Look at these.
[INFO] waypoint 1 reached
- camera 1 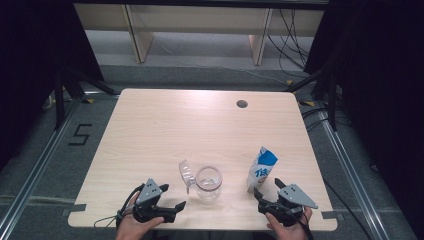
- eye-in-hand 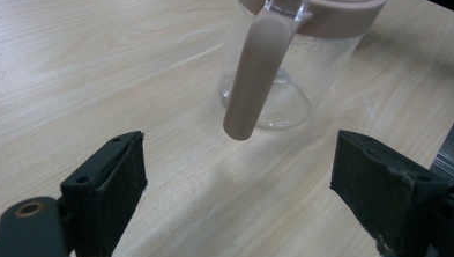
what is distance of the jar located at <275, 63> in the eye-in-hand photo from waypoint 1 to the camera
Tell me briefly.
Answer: Estimated at 10.8 centimeters.
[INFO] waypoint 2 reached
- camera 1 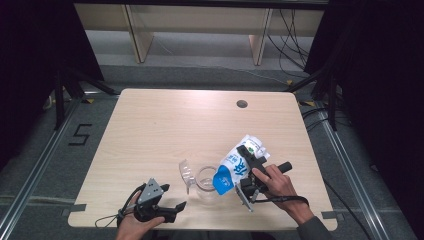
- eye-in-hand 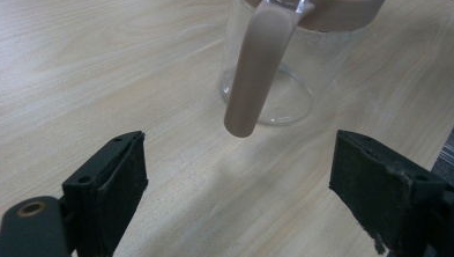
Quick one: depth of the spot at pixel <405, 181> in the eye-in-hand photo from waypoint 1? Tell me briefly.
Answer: About 6.5 centimeters from the camera.
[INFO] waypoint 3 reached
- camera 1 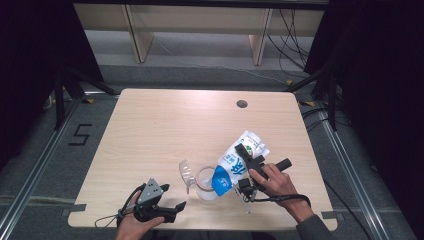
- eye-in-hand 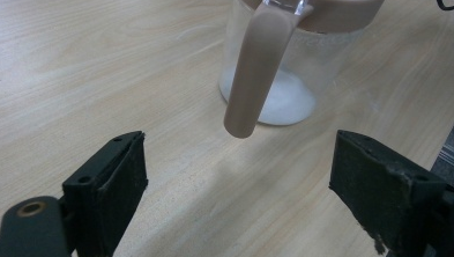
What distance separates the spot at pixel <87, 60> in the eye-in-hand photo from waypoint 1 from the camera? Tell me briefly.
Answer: Somewhere near 19.9 centimeters.
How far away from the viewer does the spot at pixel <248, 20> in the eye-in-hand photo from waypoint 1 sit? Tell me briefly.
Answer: Looks like 13.5 centimeters.
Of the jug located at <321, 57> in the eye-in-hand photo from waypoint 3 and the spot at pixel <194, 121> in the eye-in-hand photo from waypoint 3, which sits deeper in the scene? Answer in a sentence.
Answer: It's the spot at pixel <194, 121> in the eye-in-hand photo from waypoint 3.
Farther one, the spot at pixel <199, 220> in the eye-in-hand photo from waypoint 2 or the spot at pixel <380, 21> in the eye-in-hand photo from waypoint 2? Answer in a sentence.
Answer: The spot at pixel <380, 21> in the eye-in-hand photo from waypoint 2 is the farther one.
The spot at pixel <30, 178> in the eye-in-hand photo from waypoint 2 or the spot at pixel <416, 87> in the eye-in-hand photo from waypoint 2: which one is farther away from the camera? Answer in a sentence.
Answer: It's the spot at pixel <416, 87> in the eye-in-hand photo from waypoint 2.
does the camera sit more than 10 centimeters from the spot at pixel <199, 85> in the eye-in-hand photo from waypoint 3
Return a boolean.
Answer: True
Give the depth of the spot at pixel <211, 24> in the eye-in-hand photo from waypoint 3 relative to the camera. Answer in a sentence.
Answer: Its depth is about 25.5 centimeters.
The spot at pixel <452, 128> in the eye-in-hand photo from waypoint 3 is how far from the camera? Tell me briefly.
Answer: Estimated at 20.9 centimeters.
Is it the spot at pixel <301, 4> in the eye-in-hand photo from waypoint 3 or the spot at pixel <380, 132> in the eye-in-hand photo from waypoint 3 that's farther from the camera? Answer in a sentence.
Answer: The spot at pixel <380, 132> in the eye-in-hand photo from waypoint 3 is more distant.
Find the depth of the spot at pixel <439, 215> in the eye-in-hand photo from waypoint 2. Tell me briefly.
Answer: Somewhere near 6.2 centimeters.
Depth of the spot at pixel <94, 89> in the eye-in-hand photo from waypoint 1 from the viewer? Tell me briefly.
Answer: About 18.1 centimeters from the camera.
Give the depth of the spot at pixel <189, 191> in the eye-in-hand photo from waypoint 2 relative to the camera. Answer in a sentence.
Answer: Its depth is about 14.2 centimeters.
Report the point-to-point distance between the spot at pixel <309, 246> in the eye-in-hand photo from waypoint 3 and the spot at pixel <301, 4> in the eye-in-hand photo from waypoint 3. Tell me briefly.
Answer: approx 11.9 centimeters
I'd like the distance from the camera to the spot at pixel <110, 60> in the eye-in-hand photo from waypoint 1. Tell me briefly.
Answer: About 20.3 centimeters from the camera.
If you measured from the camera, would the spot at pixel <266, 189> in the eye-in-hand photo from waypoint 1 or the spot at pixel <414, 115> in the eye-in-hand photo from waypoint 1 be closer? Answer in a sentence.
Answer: That's the spot at pixel <266, 189> in the eye-in-hand photo from waypoint 1.
